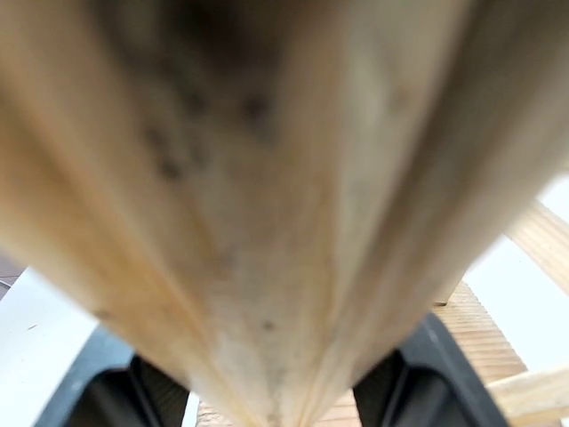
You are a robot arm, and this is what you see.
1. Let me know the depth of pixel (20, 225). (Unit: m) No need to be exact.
That's 0.05 metres.
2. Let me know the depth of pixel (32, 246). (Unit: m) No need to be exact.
That's 0.05 metres.
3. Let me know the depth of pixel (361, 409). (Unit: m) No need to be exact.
That's 0.07 metres.
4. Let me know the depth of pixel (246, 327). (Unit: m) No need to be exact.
That's 0.06 metres.
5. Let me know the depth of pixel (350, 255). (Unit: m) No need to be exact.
That's 0.05 metres.
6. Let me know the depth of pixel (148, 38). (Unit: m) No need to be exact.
That's 0.04 metres.
